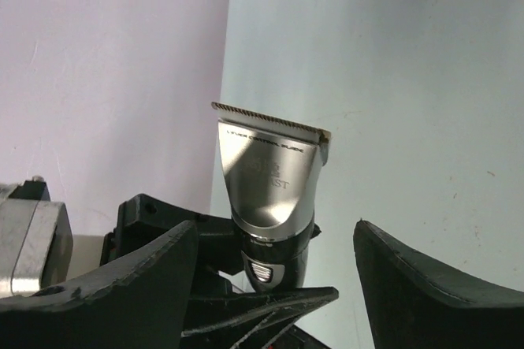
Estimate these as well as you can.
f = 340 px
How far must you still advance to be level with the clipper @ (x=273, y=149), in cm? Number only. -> 1.3
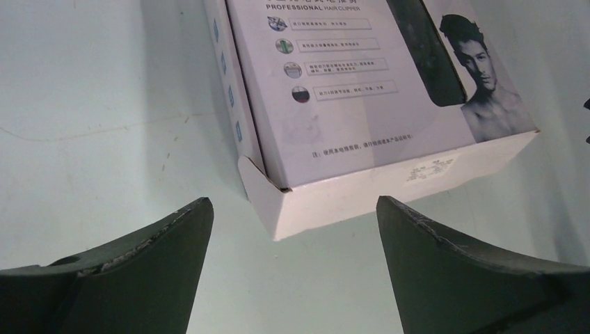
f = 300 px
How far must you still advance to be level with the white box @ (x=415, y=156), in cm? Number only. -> 7.1
